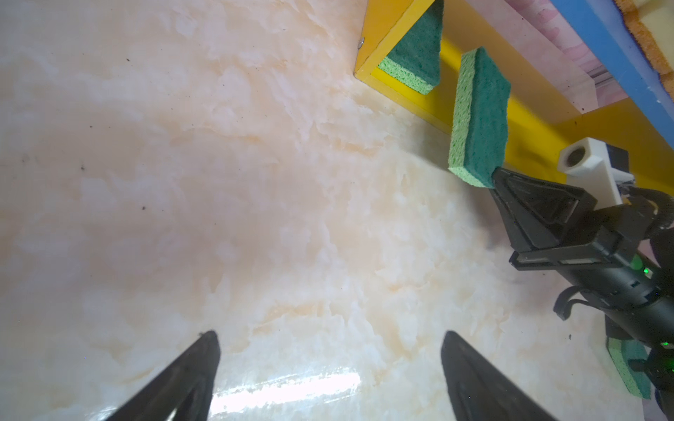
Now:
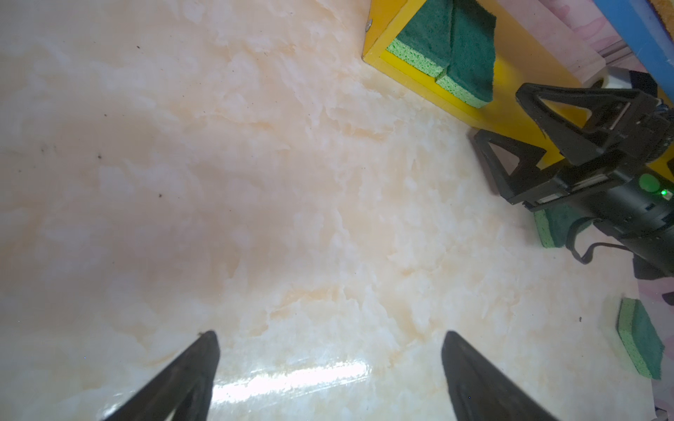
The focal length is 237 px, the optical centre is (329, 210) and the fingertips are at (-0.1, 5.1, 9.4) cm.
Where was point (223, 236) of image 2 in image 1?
[206, 250]
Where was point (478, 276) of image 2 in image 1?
[467, 293]
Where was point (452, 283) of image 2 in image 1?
[440, 299]
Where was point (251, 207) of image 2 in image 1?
[237, 220]
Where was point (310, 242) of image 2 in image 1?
[296, 257]
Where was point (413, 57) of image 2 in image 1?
[403, 75]
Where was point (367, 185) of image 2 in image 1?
[355, 200]
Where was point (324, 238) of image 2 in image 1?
[311, 252]
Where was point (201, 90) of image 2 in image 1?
[190, 103]
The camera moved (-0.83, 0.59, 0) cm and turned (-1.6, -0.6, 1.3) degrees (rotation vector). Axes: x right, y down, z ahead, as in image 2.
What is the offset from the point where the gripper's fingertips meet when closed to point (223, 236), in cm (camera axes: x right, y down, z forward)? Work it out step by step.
Same point in image 1: (206, 250)
Lens distortion: small
Without the rotation = (206, 250) rotated by (1.6, 0.6, -1.3) degrees = (211, 246)
Disparity in x = 211 − 223 = -12 px
Pixels from centre = 211 − 329 = -118 px
Depth = (focal length × move right − pixels from centre × move ahead) / disparity = (237 × (-0.83) − (-118) × 0) / (-12) = (-196.71 − 0) / (-12) = -196.71 / (-12) = 16.4 cm
Right of the camera = (x − centre x) × depth / focal length = (223 − 329) × 16.4 / 237 = -7.3 cm
Down from the camera = (y − centre y) × depth / focal length = (236 − 210) × 16.4 / 237 = 1.8 cm
From the fingertips = (right, down, depth) − fingertips = (-7.3, 1.8, 16.4) − (-0.1, 5.1, 9.4) = (-7.2, -3.3, 7.0) cm
Would the fingertips close on that exact spot? no
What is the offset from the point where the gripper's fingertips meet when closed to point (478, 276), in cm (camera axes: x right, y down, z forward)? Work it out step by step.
Same point in image 1: (467, 293)
Lens distortion: small
Without the rotation = (467, 293) rotated by (1.6, 0.6, -1.3) degrees = (471, 283)
Disparity in x = 471 − 478 = -7 px, too small to triangulate
Estimated depth ≈ 27.6 cm
Right of the camera ≈ 17.6 cm
Down from the camera ≈ 7.3 cm
From the fingertips = (right, down, depth) − fingertips = (17.6, 7.3, 27.6) − (-0.1, 5.1, 9.4) = (17.7, 2.2, 18.2) cm
Would the fingertips close on that exact spot? no
